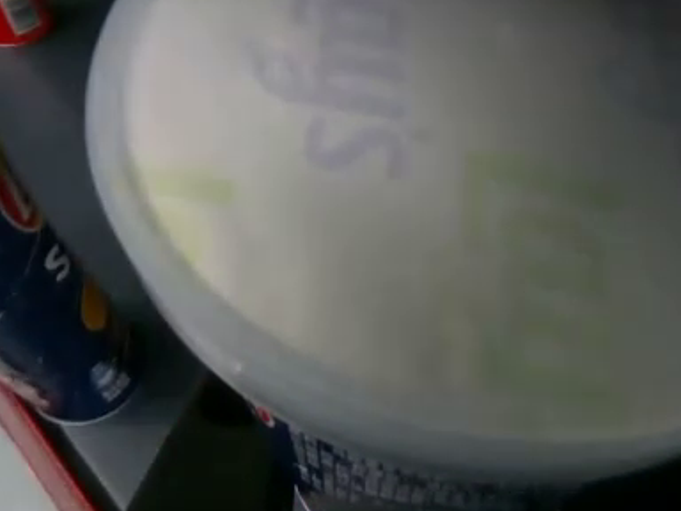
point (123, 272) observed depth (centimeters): 38
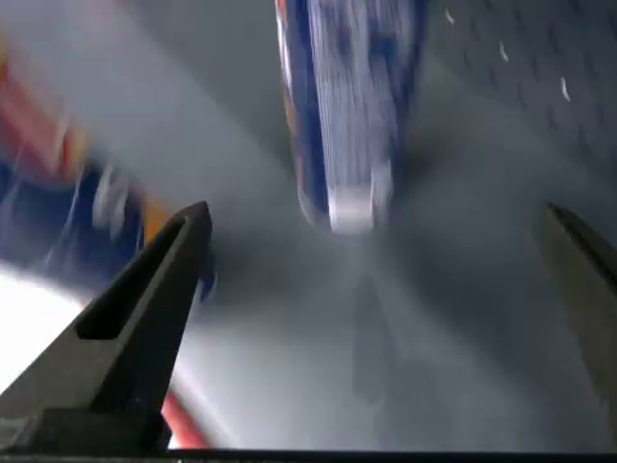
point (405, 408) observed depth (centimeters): 22
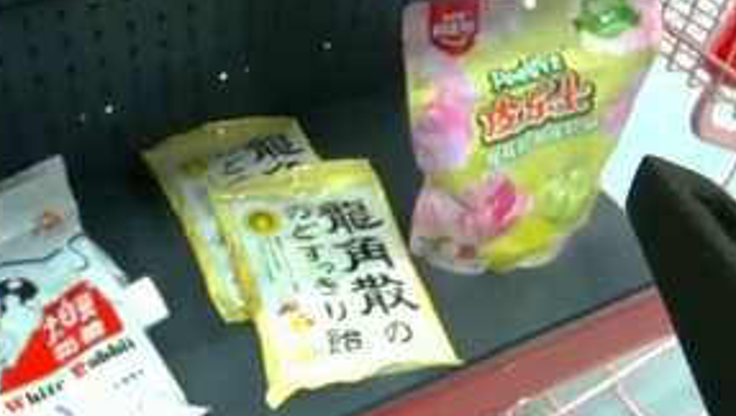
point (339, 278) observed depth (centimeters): 57
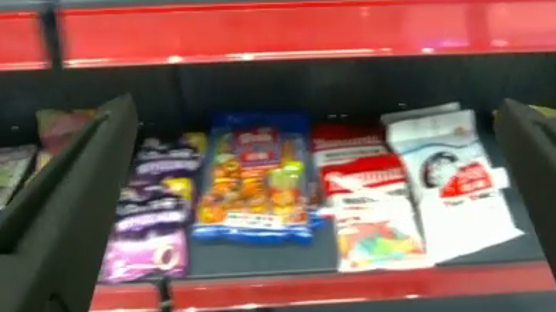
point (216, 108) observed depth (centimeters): 76
